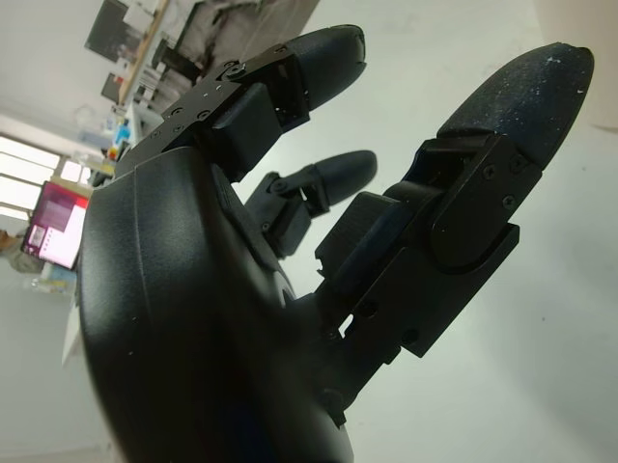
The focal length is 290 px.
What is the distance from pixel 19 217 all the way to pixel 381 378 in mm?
3675

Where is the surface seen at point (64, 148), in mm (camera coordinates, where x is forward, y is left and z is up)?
(3129, 2612, 836)

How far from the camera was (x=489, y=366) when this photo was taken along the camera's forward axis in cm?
17.3

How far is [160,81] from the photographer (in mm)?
2567

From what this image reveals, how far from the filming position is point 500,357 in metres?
0.17

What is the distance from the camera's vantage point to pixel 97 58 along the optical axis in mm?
2563

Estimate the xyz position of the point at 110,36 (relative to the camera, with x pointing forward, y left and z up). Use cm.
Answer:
(240.7, 162.5, 160.0)

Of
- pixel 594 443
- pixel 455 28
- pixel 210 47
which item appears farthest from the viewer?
pixel 210 47

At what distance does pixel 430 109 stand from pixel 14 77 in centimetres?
379.8

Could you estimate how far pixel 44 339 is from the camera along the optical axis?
1.81 metres

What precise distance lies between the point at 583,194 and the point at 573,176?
0.49 inches

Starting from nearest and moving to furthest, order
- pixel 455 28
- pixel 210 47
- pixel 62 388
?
1. pixel 455 28
2. pixel 62 388
3. pixel 210 47

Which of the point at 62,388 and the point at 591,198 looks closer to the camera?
the point at 591,198

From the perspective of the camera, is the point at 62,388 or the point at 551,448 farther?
the point at 62,388

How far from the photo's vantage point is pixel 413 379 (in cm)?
20.2

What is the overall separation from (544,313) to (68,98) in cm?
377.9

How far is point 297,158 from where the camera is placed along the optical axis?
36.0 centimetres

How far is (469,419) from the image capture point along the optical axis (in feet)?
0.57

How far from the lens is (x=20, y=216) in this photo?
268.0 centimetres

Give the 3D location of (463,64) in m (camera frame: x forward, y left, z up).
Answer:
(0.226, -0.128, 0.127)

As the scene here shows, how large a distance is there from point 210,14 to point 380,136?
115.70 inches

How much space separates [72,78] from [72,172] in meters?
0.98

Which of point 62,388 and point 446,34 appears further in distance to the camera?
point 62,388
